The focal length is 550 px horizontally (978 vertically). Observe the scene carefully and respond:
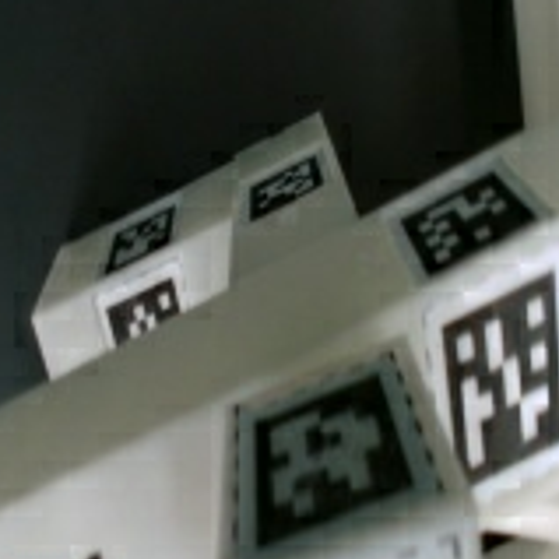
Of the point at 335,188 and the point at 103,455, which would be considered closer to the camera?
the point at 103,455

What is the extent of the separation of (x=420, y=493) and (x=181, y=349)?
58 mm

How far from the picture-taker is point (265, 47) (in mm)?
180

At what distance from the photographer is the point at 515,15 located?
0.181 metres

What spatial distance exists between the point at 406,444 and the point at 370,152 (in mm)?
124

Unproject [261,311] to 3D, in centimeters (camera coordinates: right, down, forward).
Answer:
(-0.3, 0.3, 10.7)

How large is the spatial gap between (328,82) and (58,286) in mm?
91

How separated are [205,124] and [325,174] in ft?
0.170

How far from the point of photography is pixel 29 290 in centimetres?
19.2

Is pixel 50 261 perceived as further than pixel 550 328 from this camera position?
Yes

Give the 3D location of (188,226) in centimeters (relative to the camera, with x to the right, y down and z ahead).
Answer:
(-2.7, -0.9, 16.6)

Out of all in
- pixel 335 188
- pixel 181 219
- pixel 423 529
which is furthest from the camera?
pixel 181 219

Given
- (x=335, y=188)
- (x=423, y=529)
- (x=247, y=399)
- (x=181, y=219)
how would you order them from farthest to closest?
(x=181, y=219) > (x=335, y=188) > (x=247, y=399) > (x=423, y=529)

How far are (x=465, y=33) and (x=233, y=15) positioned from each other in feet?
0.248

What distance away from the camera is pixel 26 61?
177mm

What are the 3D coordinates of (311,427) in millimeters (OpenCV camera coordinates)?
(4, 12, 78)

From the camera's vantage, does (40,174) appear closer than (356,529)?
No

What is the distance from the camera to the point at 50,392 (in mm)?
116

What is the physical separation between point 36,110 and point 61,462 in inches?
4.02

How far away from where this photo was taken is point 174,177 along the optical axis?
0.611ft

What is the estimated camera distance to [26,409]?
0.114 m

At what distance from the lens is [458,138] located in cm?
18.8

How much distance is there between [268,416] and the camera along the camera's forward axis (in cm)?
8.3
